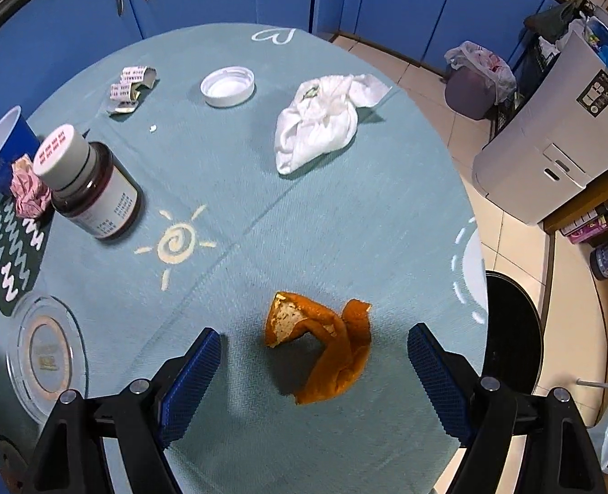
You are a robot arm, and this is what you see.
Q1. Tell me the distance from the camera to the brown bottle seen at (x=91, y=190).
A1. 4 inches

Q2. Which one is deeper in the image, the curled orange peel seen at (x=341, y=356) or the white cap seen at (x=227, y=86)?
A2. the white cap

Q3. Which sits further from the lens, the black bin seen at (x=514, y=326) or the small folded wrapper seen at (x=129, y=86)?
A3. the black bin

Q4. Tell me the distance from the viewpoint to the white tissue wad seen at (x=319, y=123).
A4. 6 inches

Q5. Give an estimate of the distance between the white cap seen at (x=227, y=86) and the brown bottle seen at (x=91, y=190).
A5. 5 inches

